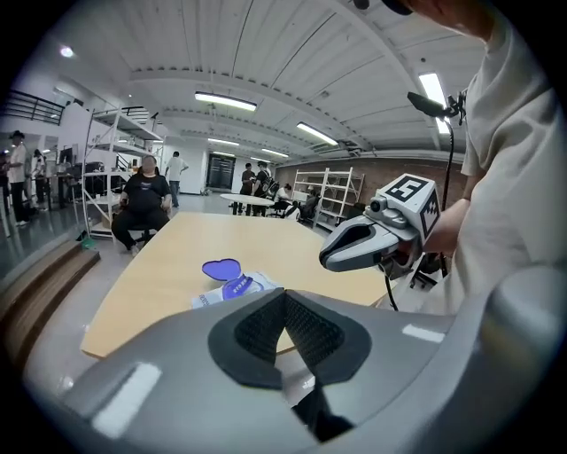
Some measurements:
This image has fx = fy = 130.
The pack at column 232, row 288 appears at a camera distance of 28.2 cm.
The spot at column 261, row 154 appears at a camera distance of 546.7 cm.
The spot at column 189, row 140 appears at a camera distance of 477.1 cm.
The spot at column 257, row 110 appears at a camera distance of 283.4 cm.
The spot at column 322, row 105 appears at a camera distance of 216.0 cm.
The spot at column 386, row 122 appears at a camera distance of 197.2 cm.
